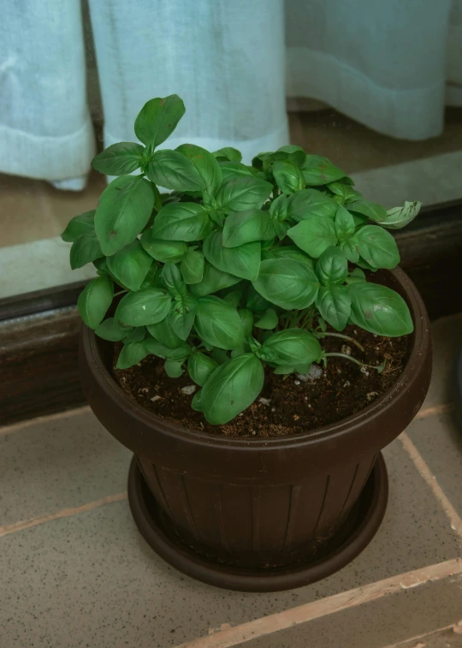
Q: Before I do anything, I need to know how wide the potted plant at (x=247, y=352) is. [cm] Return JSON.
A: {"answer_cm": 24.4}
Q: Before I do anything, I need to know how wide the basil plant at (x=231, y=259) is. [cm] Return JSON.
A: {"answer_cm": 23.2}
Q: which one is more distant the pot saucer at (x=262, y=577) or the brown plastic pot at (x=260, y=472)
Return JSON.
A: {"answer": "pot saucer"}
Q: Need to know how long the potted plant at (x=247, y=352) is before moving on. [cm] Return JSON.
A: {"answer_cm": 35.2}
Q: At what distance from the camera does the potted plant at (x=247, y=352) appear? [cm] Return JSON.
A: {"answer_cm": 75.1}
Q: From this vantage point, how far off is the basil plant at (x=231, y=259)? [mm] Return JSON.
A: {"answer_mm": 689}
